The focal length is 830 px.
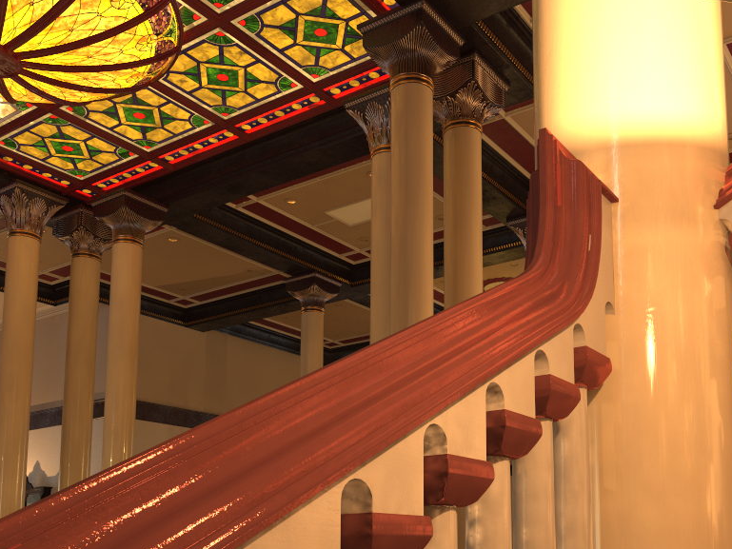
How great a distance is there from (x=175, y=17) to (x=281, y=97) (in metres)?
1.53

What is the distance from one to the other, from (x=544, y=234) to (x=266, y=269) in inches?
508

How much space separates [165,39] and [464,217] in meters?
3.05

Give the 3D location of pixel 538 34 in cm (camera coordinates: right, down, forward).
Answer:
(32, -44, 165)

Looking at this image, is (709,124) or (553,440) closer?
(553,440)

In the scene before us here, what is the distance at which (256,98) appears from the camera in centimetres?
924

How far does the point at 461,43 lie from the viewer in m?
7.65

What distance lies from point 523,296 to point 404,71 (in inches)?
252

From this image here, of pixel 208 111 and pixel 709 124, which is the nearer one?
pixel 709 124

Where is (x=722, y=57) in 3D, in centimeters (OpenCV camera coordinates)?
(64, -39, 155)

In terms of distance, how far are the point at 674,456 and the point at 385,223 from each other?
6950 mm

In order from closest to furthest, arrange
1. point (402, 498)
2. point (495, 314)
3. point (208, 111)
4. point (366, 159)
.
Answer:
point (402, 498)
point (495, 314)
point (208, 111)
point (366, 159)

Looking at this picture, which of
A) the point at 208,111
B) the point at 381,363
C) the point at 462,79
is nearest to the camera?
the point at 381,363

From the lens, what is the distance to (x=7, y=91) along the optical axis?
828 cm

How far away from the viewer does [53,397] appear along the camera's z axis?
15.6m

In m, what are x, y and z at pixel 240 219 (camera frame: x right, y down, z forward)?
(-1.72, -0.71, 11.98)

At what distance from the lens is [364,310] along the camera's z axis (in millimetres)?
16063

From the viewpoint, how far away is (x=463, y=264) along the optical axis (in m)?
7.46

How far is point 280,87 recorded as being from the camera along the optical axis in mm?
9028

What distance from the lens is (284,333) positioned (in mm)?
17485

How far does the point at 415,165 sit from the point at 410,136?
25cm

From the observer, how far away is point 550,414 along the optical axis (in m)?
1.10

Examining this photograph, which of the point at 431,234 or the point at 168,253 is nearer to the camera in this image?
the point at 431,234
